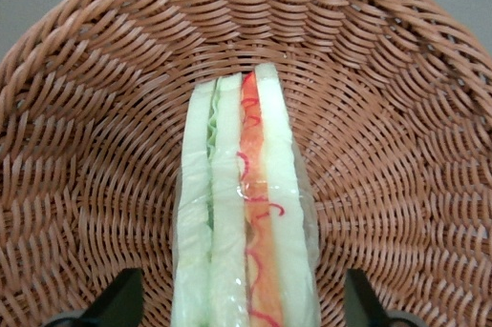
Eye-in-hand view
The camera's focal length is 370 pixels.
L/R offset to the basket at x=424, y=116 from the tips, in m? Right: 0.097 m
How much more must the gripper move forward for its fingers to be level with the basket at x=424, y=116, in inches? 2.2 in
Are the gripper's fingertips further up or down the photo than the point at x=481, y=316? Up
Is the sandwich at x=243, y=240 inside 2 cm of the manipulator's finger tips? No
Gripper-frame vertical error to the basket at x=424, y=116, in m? Up: 0.068 m
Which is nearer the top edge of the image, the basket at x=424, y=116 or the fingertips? The basket at x=424, y=116
